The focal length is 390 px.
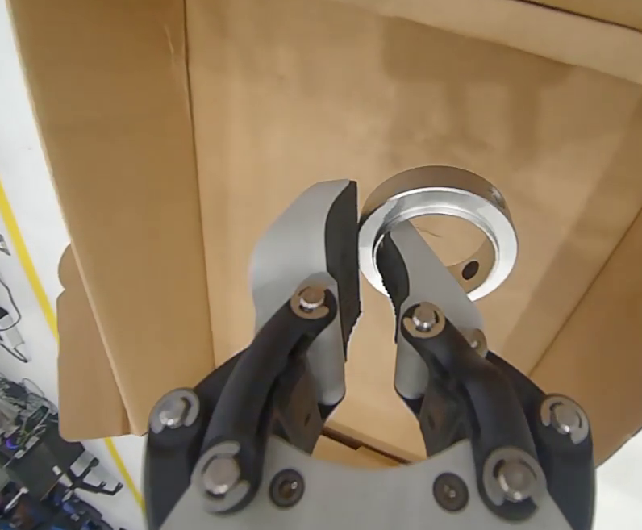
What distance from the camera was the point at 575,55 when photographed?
6.3 centimetres

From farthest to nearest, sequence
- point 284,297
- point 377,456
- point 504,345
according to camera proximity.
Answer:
point 377,456 > point 504,345 > point 284,297

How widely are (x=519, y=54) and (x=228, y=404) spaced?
0.13 m

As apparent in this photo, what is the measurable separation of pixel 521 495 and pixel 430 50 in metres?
0.13

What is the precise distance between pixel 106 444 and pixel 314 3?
325.1cm

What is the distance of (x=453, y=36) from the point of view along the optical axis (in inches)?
4.79

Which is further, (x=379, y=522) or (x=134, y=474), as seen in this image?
(x=134, y=474)

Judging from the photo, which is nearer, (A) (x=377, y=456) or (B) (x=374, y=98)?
(B) (x=374, y=98)

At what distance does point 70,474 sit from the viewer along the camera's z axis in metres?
3.17

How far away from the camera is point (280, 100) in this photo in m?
0.17

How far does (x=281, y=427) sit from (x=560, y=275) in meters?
0.14

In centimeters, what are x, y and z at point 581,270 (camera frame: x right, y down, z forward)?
(11.0, 0.3, 15.1)

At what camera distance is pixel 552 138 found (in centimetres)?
12.6

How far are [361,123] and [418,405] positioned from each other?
0.11 m

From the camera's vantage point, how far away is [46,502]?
3325 millimetres

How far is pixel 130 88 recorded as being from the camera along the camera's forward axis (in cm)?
16.3

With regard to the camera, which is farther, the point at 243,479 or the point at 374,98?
the point at 374,98

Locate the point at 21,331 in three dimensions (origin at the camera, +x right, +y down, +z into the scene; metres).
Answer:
(-1.704, 0.377, 2.376)

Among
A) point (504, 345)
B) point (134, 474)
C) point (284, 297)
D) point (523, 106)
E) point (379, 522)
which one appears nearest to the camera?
point (379, 522)

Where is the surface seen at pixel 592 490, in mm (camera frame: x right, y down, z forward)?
(46, 39, 63)

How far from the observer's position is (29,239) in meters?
1.76

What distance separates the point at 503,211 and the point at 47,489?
3747mm

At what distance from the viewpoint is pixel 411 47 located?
0.426 ft
